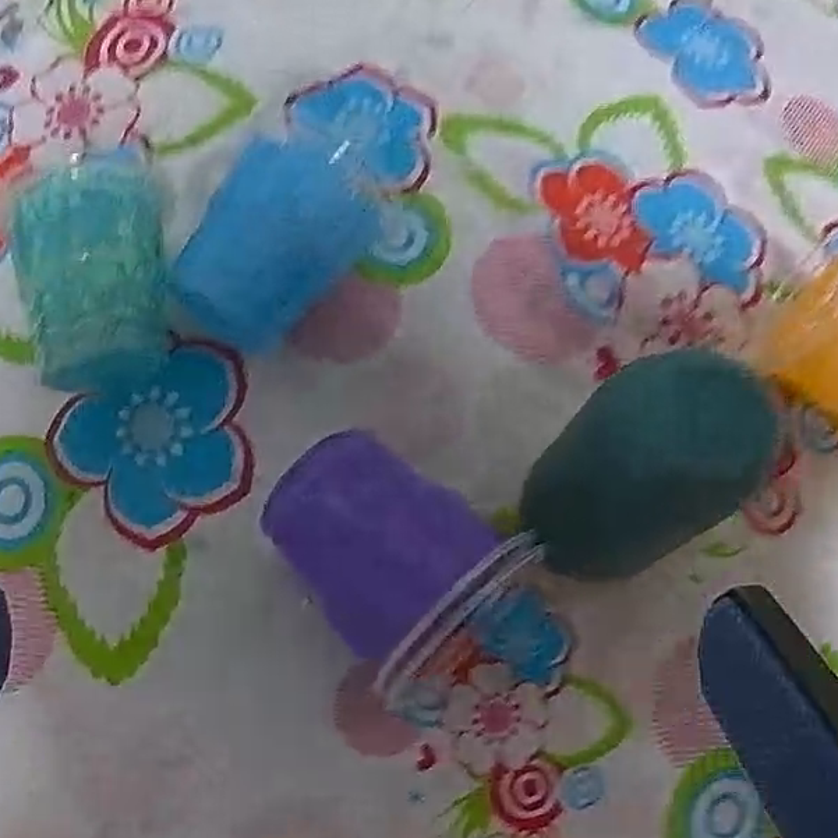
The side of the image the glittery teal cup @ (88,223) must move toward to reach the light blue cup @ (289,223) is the right.
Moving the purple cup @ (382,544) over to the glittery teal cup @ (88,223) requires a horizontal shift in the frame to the left.
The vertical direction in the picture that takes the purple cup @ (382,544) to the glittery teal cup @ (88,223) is up.
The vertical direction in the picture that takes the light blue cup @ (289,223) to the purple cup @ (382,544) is down.
